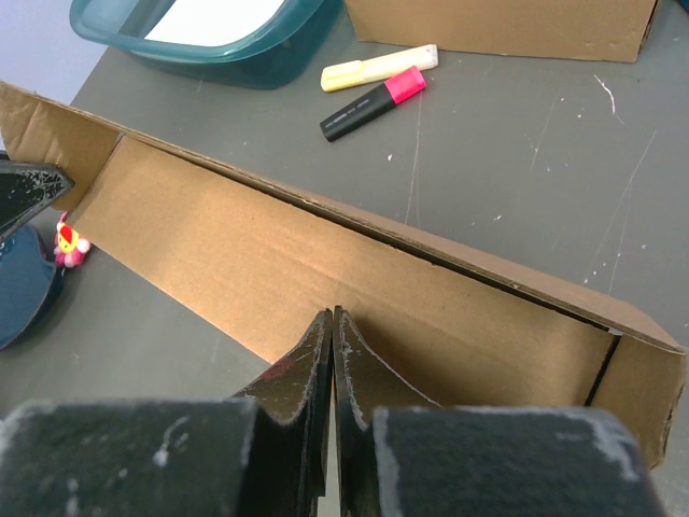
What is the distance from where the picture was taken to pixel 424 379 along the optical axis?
0.441ft

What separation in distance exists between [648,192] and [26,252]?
0.624 metres

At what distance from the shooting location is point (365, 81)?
1.375 ft

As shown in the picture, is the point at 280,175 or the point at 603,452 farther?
the point at 280,175

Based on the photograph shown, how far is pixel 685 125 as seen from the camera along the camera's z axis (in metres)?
0.305

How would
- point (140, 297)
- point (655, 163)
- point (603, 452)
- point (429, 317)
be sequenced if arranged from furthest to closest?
point (140, 297) > point (655, 163) > point (429, 317) > point (603, 452)

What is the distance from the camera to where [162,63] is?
0.517m

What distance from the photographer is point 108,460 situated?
0.101 feet

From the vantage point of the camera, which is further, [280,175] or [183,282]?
[280,175]

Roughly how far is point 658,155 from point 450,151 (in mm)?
151

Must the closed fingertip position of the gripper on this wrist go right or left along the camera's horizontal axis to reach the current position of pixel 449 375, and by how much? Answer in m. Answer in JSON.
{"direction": "right", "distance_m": 0.037}

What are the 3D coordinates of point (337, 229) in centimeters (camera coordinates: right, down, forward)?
(-0.3, -1.3, 16.5)

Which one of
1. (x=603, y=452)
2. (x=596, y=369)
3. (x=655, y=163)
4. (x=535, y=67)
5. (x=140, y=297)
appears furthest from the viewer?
(x=140, y=297)

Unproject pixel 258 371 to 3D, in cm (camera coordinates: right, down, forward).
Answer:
(-7.3, 9.3, 35.8)

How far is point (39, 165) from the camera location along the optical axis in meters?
0.206

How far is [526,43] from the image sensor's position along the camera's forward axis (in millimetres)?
359

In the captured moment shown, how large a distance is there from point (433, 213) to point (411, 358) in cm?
23.1

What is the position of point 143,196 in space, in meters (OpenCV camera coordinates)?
(-0.102, -0.033, 0.214)

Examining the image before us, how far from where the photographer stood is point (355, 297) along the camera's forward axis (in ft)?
0.499

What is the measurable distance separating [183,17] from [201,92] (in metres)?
0.103

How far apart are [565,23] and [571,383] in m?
0.325

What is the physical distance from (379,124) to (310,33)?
13.4cm

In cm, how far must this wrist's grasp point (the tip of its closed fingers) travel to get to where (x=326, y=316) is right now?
1.1

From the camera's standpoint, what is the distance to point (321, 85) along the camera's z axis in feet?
1.419

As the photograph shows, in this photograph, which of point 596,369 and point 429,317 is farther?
point 429,317

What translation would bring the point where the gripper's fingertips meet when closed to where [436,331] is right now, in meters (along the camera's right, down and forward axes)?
(0.034, 0.002, -0.012)

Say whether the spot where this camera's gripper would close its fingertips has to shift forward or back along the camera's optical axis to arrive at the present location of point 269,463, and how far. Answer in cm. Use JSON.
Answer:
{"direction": "back", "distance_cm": 11.2}
